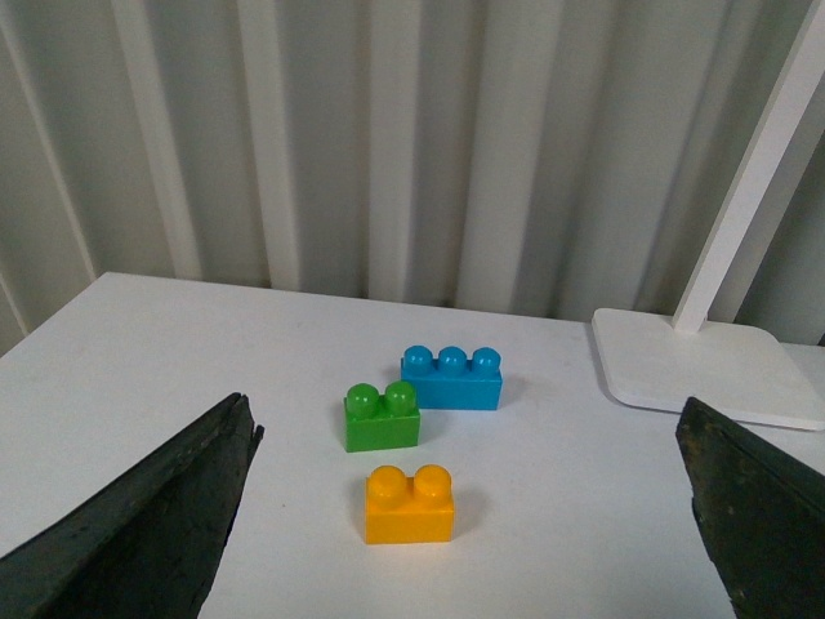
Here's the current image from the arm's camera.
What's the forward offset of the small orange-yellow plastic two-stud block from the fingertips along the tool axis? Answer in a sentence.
The fingertips would come level with the small orange-yellow plastic two-stud block after a forward move of 16.7 centimetres.
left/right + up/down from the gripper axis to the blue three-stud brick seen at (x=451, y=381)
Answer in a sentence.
The sideways and vertical offset from the gripper's axis to the blue three-stud brick seen at (x=451, y=381) is 2.9 centimetres right and 22.6 centimetres down.
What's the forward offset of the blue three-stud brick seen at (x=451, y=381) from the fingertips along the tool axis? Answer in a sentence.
The fingertips would come level with the blue three-stud brick seen at (x=451, y=381) after a forward move of 30.9 centimetres.
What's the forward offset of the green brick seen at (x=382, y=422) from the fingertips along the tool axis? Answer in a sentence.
The fingertips would come level with the green brick seen at (x=382, y=422) after a forward move of 25.4 centimetres.
